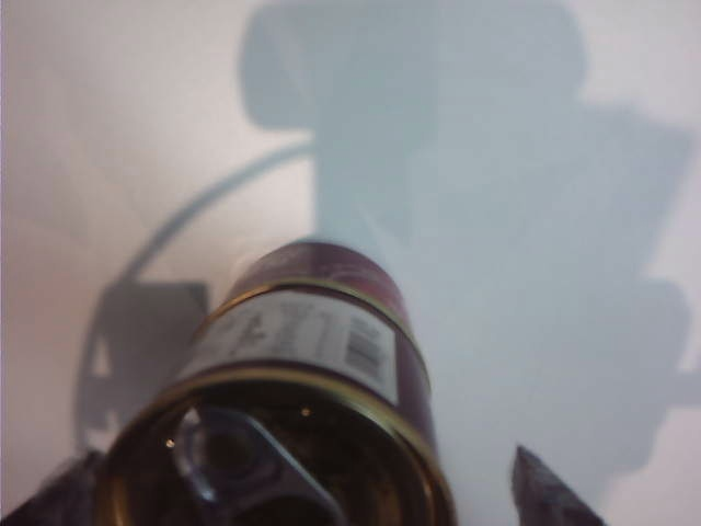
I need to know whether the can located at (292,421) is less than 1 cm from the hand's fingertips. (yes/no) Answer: No
